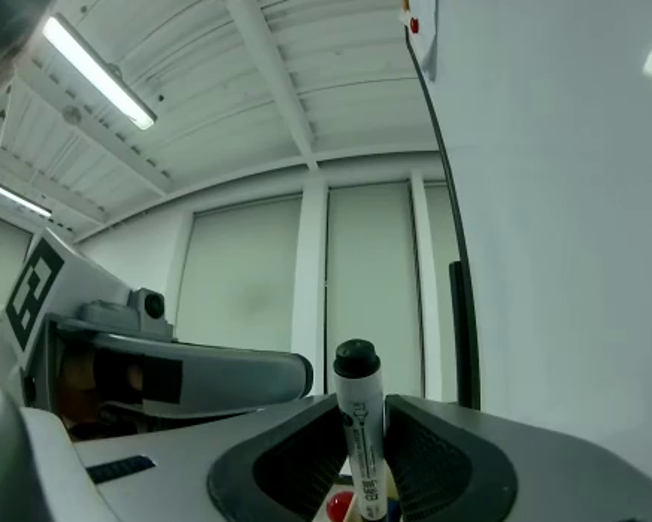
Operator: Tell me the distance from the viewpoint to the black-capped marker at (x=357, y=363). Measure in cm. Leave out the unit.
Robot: 7.9
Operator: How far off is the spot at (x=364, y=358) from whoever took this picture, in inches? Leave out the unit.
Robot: 3.1
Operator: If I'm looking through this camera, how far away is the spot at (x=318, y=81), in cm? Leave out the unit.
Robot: 147.4
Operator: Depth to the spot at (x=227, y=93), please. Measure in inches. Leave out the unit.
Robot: 62.5
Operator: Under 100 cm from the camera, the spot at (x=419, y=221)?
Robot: no
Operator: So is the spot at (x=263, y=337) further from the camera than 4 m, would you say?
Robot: no
